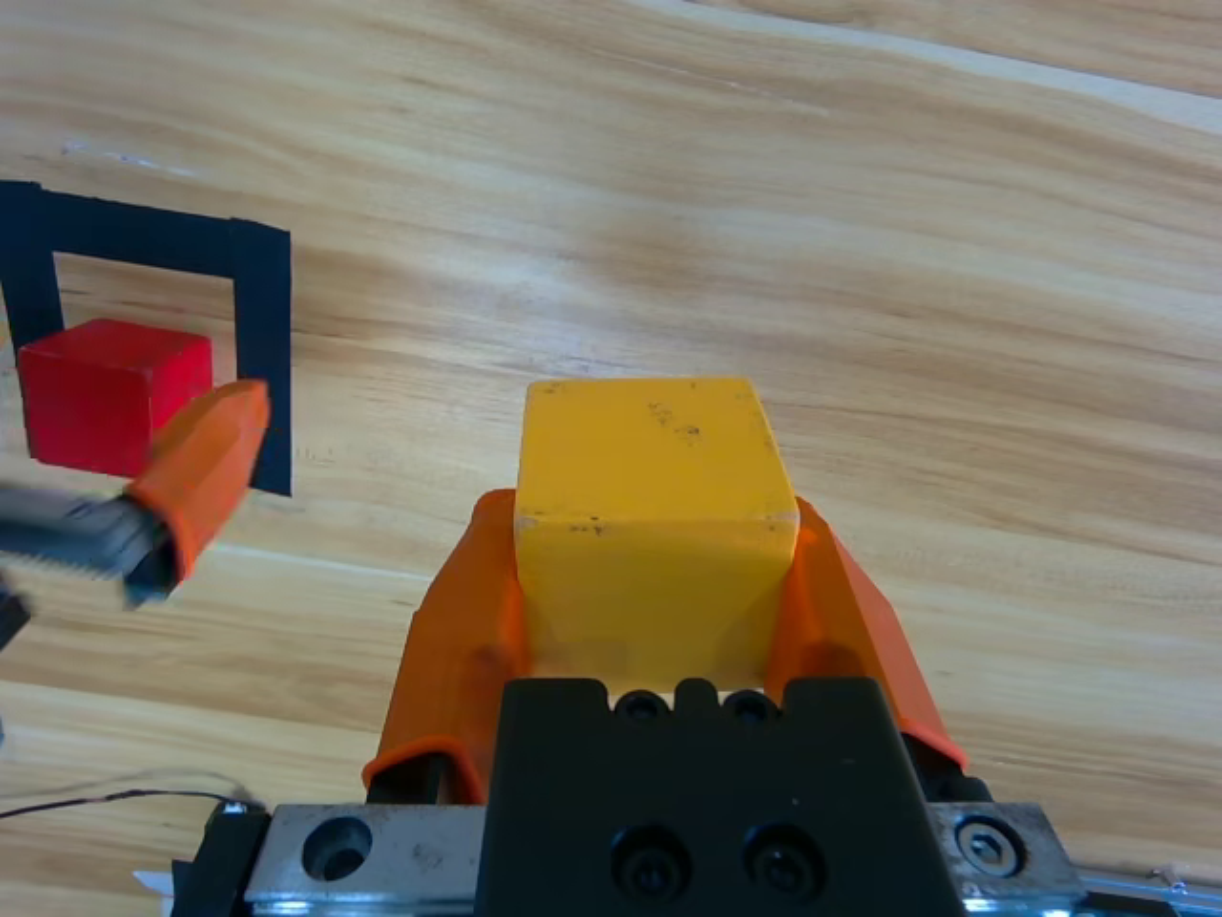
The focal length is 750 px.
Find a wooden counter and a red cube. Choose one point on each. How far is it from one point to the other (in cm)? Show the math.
Wooden counter: at (860, 230), depth ≈ 24.8 cm
Red cube: at (105, 392), depth ≈ 23.6 cm
Offset across the image ≈ 25.0 cm
Depth offset = 24.8 − 23.6 = 1.2 cm
Distance = √(offset across the image² + depth offset²) = √(25.0² + 1.2²) = 25.0 cm
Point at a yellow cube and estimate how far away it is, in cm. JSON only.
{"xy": [653, 501], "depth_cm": 12.1}
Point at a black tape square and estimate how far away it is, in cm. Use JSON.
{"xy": [264, 325], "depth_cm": 26.6}
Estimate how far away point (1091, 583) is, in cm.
30.6
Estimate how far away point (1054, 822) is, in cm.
36.6
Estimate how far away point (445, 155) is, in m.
0.24
